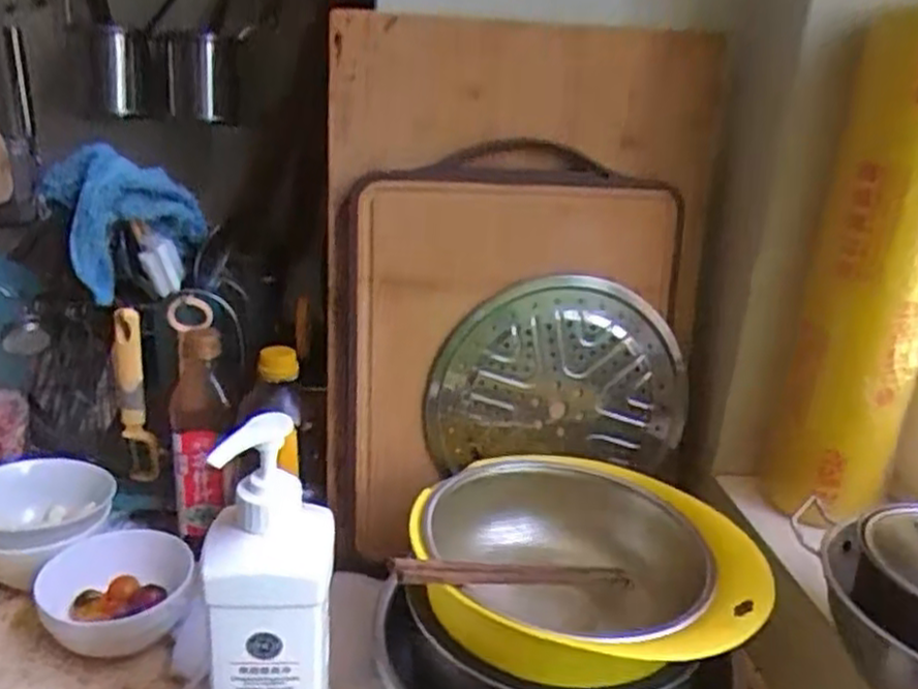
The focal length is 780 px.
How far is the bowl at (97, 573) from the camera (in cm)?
67.8
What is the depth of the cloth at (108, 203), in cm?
73.3
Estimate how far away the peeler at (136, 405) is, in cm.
78.3
